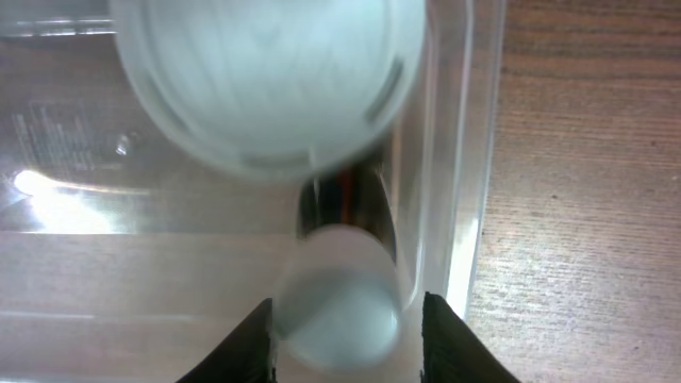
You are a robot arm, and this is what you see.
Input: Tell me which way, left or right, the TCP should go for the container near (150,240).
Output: left
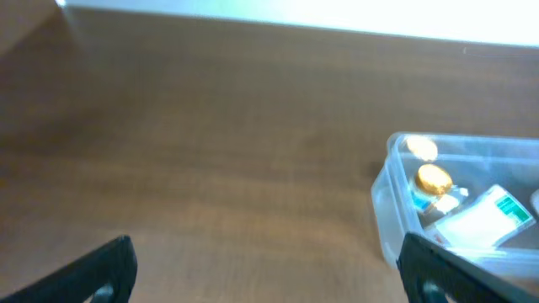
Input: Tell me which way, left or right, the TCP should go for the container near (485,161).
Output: right
